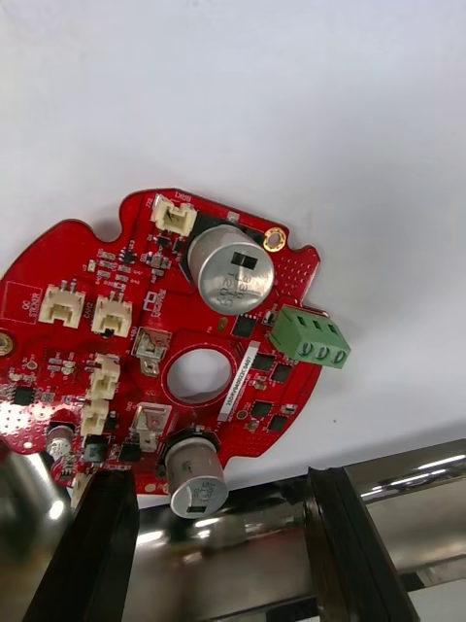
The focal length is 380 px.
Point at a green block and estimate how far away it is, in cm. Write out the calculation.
Pixel: (303, 335)
Edge pixels: (274, 325), (349, 352)
Size in pixels = √((349 - 274)² + (352 - 325)²) = 80 px
Actual size ≈ 2.0 cm
Distance = focal length × actual size / size in pixels = 380 × 2.0 / 80 = 9.5 cm
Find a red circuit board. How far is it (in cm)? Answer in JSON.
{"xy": [58, 367], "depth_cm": 9.4}
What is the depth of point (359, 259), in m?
0.106
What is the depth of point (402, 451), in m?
0.135
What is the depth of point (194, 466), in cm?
10.3
